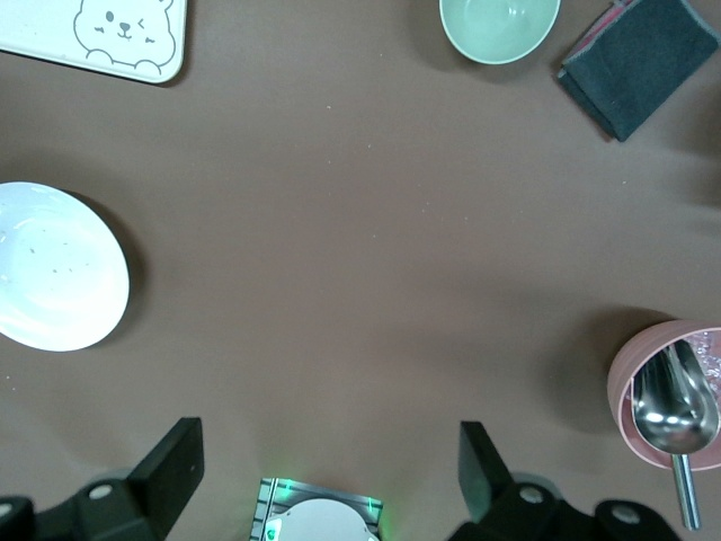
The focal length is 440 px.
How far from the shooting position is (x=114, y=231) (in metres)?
0.570

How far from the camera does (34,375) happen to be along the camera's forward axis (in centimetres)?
63.9

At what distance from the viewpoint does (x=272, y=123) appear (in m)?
0.525

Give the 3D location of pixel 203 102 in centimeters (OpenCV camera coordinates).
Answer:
(-19.2, -20.4, 52.0)

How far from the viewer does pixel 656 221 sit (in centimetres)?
54.7

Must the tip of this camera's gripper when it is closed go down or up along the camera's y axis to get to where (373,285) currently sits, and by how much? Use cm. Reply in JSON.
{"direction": "up", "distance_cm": 4.2}

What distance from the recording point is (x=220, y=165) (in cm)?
54.1

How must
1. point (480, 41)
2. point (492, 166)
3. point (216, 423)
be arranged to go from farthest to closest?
point (216, 423), point (492, 166), point (480, 41)

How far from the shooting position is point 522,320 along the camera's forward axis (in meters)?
0.593

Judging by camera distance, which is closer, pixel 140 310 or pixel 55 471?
pixel 140 310

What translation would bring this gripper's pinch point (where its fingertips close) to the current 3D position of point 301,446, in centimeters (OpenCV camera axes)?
(-8.4, 20.7, 50.0)

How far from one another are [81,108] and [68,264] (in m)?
0.201

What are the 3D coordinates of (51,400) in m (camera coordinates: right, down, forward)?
(-0.471, 0.194, 0.651)

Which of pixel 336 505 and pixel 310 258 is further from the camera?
pixel 336 505

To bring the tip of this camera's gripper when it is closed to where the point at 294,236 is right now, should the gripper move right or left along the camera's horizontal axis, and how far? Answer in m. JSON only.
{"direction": "left", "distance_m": 0.078}

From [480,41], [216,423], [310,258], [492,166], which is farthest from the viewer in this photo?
[216,423]

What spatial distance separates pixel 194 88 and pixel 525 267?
1.536 ft

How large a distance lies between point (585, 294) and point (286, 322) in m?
0.405

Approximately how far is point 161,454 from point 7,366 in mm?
698

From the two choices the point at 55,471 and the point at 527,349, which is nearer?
the point at 527,349

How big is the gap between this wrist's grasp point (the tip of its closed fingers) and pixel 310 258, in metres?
0.422

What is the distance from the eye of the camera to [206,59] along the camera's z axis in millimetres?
505

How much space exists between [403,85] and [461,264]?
23.2cm

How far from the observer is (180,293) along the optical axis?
594 mm

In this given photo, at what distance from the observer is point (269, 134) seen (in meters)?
0.529

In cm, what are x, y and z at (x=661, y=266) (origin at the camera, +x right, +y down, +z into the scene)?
(39.0, -0.7, 56.4)

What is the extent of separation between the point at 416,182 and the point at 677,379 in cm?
41.1
